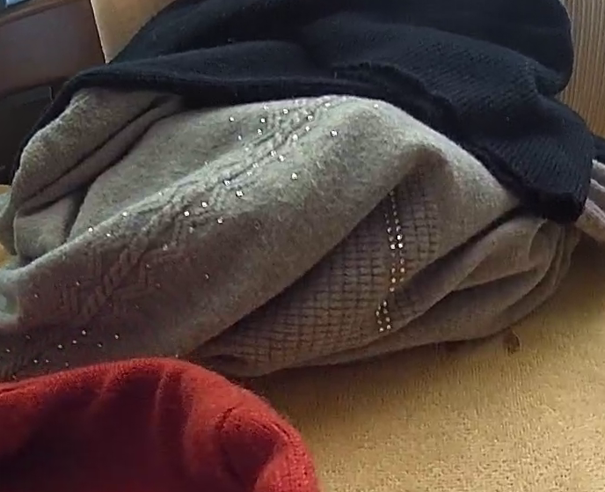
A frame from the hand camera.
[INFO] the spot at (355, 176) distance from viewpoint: 18 centimeters.
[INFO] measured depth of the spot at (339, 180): 18 centimeters.
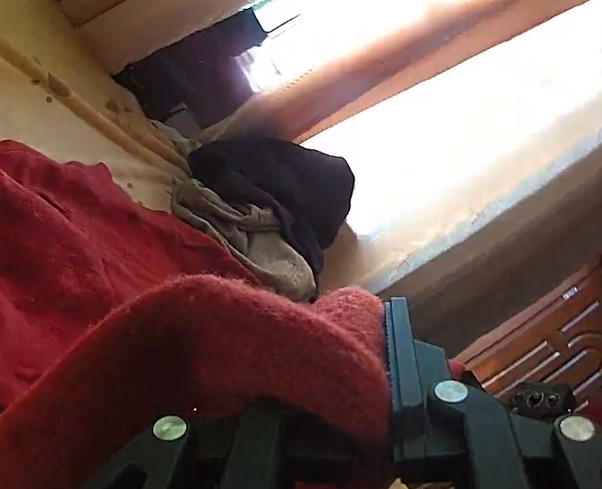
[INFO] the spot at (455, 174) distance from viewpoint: 92 centimeters.
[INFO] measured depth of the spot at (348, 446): 7 centimeters.
